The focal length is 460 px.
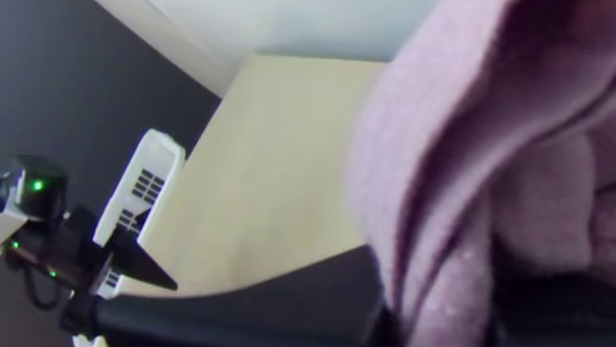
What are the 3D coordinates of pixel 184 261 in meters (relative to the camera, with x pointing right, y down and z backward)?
(-0.201, 0.140, -0.700)

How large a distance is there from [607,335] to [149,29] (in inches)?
62.33

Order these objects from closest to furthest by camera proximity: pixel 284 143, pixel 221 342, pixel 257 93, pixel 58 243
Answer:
pixel 221 342
pixel 58 243
pixel 284 143
pixel 257 93

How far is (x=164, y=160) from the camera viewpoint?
4.054 feet

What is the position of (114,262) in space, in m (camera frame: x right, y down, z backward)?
(-0.236, 0.108, -0.503)

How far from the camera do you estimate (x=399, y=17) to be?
19.67 inches

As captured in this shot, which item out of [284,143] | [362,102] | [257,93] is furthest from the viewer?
[257,93]

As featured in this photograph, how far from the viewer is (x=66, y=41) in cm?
150.6

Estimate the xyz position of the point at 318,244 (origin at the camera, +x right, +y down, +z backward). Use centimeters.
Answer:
(1.0, 7.6, -48.7)

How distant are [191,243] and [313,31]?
14.96 inches

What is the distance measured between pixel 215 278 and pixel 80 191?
1.262 meters

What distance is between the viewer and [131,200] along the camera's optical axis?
121.1 cm

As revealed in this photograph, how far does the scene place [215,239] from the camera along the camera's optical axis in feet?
2.151

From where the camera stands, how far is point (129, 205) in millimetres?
1209

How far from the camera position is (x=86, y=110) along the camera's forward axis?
1.594m

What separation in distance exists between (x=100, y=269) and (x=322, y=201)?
0.898 feet

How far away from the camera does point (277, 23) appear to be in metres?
0.722

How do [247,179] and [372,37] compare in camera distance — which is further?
[247,179]

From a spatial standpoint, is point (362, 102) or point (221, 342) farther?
point (362, 102)

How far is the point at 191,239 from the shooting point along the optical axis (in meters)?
0.718

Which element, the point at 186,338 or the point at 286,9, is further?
the point at 286,9

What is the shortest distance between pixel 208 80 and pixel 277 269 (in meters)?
1.209

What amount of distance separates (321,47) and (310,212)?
30.9 centimetres
